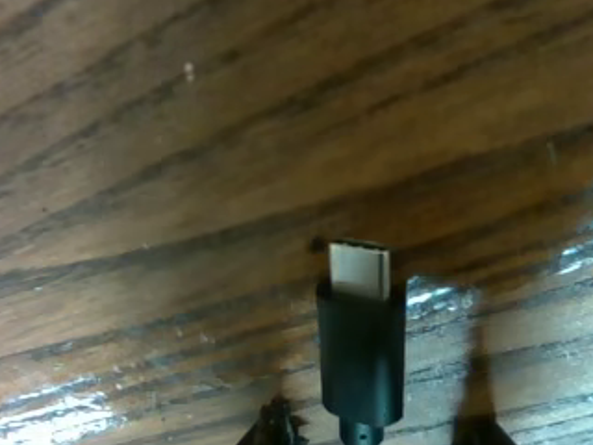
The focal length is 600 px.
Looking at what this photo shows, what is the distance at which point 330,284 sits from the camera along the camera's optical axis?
83 mm

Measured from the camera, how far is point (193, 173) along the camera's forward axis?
0.081 m

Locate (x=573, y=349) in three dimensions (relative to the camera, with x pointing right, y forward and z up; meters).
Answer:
(0.040, 0.081, -0.018)

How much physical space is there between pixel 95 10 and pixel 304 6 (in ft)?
0.081

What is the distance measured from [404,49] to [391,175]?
1.6 cm

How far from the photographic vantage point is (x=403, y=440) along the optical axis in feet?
0.314

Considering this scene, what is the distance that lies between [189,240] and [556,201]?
0.049 metres

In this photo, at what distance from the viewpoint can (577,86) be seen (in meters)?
0.066

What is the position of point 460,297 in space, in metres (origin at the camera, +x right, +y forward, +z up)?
(0.023, 0.081, -0.010)

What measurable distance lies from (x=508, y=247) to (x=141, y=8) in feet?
0.176

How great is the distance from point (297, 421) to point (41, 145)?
0.055 meters

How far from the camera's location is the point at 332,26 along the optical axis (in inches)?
2.72

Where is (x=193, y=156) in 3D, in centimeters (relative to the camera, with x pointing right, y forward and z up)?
(-1.3, 8.0, 0.8)

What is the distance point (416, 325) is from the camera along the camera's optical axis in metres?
0.085

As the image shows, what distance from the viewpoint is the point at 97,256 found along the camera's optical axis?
9.1 centimetres

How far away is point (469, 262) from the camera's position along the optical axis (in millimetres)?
79

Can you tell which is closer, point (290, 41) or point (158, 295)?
point (290, 41)

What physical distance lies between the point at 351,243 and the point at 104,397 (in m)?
0.052

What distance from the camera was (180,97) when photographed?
77mm
